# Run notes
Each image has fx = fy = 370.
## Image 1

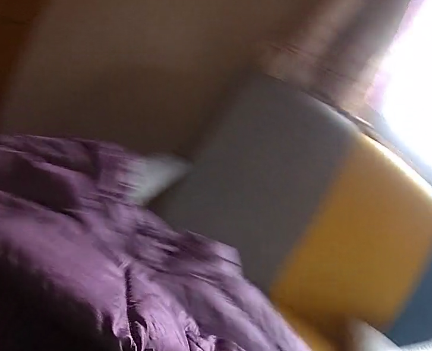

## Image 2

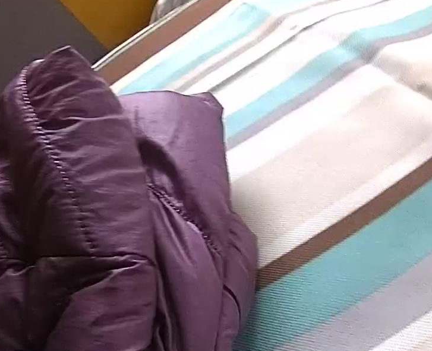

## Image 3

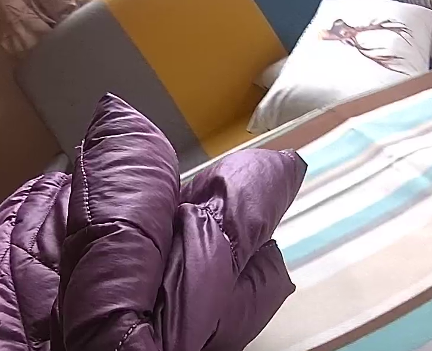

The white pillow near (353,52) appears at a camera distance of 0.67 m.
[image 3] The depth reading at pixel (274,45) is 1.06 m.
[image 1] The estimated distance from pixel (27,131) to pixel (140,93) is 0.55 m.
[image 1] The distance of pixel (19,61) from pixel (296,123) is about 1.19 m.
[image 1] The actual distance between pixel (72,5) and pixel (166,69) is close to 0.52 m.
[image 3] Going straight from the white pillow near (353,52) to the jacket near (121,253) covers 0.71 m.
